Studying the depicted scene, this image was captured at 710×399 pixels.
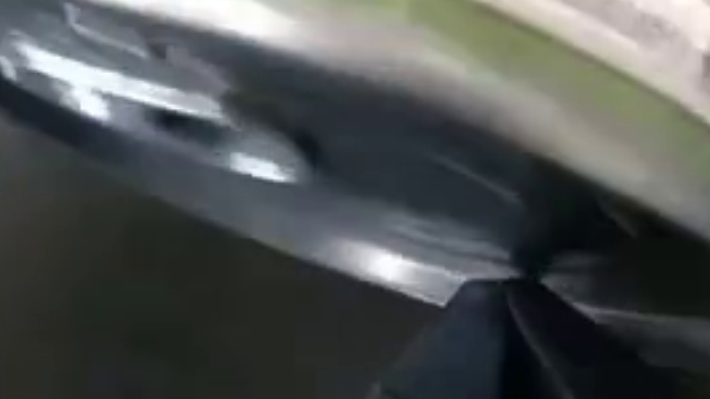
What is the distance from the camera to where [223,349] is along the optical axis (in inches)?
5.03

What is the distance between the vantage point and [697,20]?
0.064 metres

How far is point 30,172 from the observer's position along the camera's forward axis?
0.144 metres

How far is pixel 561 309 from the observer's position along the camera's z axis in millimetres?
92

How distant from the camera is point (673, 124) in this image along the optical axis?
0.063m

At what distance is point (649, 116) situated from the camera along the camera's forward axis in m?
0.062

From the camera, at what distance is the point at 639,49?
6.2 centimetres

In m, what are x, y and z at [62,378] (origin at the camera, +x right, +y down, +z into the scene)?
(-0.043, 0.027, 0.135)

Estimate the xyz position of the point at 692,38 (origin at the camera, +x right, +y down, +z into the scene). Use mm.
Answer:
(26, -12, 64)

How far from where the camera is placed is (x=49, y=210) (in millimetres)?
142

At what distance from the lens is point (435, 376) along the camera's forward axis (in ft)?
0.252

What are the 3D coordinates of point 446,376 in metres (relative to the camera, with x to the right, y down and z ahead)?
(0.008, 0.016, 0.077)
